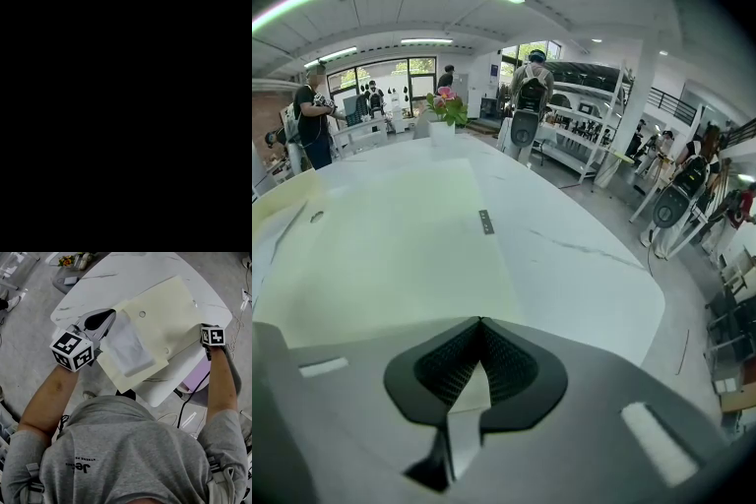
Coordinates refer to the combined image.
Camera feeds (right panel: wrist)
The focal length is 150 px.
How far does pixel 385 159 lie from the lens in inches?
10.49

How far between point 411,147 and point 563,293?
1.657 ft

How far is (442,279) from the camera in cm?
13.3

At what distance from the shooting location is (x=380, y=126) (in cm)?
91.0

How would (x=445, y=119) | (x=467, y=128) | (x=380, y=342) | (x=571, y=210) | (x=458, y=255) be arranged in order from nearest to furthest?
1. (x=380, y=342)
2. (x=458, y=255)
3. (x=571, y=210)
4. (x=445, y=119)
5. (x=467, y=128)

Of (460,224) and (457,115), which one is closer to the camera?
(460,224)

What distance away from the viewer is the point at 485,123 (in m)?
3.843

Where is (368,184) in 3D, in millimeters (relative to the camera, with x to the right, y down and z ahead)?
(-255, -130, 198)

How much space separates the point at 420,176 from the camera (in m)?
0.231

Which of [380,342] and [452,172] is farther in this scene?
[452,172]

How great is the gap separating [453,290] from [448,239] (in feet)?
0.200

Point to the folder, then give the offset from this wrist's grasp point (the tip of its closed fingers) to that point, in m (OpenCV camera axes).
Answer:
(383, 246), offset (-0.115, -0.055, 0.031)

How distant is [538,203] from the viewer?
237 mm

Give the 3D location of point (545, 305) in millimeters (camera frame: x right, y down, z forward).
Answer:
(41, 51, 138)

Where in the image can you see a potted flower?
(446, 105)

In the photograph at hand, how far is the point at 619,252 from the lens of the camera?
0.208 metres

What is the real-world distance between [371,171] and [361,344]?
13.60 inches

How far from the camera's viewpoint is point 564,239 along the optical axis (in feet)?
0.647
